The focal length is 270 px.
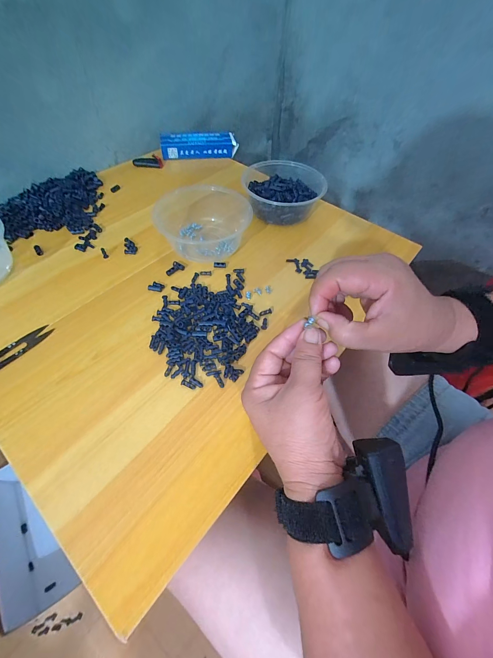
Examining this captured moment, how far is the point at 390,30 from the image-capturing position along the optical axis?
1.849 ft

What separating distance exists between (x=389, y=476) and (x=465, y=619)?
3.11 inches

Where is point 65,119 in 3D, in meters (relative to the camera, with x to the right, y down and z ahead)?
(-0.319, -0.369, 0.467)

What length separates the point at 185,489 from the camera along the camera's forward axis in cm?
23.9

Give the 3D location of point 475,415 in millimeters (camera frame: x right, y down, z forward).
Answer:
(293, 111, 340)

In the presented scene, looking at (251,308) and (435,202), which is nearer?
(251,308)

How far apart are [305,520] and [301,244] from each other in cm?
39.1

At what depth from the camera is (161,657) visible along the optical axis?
19.87 inches

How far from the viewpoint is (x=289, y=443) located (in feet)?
0.589

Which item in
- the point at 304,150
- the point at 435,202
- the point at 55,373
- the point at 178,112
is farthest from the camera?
the point at 304,150

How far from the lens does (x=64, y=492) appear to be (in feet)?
0.774

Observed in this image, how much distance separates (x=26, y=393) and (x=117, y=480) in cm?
14.1

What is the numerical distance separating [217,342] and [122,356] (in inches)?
4.40

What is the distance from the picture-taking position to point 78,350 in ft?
1.025

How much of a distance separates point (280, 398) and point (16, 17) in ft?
1.968

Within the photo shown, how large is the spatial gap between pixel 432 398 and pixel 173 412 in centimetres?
33.3

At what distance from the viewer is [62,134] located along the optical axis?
1.563 ft

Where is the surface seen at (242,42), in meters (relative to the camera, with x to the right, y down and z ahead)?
(-0.009, -0.649, 0.601)

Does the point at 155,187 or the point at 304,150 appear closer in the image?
the point at 155,187

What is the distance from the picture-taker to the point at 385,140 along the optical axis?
719 millimetres

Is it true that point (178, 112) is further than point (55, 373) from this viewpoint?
Yes

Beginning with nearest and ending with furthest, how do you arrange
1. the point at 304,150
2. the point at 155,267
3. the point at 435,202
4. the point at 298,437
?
1. the point at 298,437
2. the point at 155,267
3. the point at 435,202
4. the point at 304,150

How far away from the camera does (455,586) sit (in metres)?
0.168
